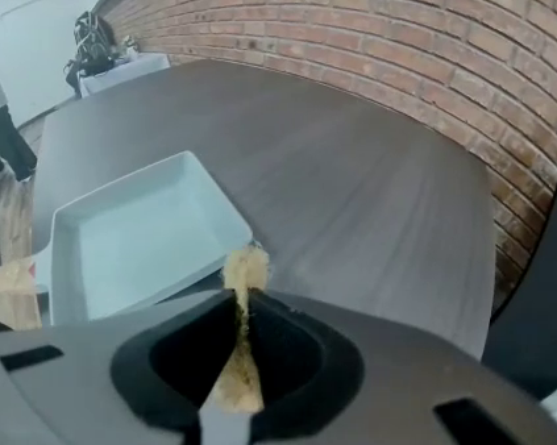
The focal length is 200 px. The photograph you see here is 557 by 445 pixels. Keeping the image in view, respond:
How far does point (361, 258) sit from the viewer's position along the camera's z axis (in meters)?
0.216

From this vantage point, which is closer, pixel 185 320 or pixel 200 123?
pixel 185 320

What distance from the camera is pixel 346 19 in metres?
0.375

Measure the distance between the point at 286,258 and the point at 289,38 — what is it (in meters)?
0.704

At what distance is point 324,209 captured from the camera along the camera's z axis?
9.81 inches

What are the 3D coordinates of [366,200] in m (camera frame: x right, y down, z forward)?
(0.121, -0.027, 0.267)

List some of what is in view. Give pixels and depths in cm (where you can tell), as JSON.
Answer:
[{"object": "brick wall", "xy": [414, 5]}, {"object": "pan", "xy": [137, 237], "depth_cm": 19.4}]

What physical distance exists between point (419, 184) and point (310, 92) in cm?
38.1

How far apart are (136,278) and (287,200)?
0.195 meters

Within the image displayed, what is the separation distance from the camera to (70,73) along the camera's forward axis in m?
1.055

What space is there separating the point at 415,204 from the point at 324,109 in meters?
0.296

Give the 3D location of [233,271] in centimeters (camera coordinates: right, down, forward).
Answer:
(-2.7, 3.1, 12.0)

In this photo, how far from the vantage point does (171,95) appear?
0.433m

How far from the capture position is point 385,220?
0.250 m

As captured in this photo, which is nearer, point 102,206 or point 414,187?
point 102,206

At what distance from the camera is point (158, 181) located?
9.31 inches

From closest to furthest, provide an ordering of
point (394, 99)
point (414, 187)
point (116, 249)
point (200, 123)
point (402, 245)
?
point (116, 249) < point (402, 245) < point (414, 187) < point (200, 123) < point (394, 99)

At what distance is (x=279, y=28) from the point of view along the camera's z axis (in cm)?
48.8
